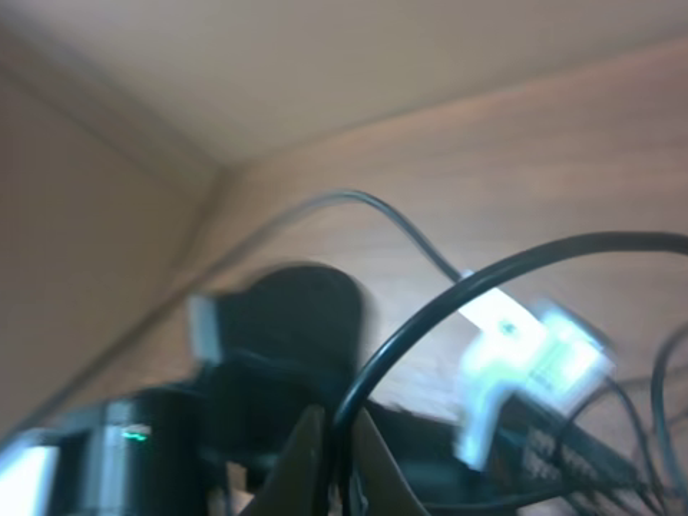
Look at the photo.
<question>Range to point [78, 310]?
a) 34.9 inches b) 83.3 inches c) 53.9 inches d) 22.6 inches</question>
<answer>a) 34.9 inches</answer>
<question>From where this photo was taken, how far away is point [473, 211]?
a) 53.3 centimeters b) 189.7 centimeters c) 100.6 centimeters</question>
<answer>a) 53.3 centimeters</answer>
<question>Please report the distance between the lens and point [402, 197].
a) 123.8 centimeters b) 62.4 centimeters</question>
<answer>b) 62.4 centimeters</answer>
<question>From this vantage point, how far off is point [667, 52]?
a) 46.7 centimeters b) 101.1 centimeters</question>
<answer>a) 46.7 centimeters</answer>
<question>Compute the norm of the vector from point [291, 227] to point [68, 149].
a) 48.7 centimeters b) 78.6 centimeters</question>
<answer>a) 48.7 centimeters</answer>
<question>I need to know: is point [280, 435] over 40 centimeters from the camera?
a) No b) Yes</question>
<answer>a) No</answer>
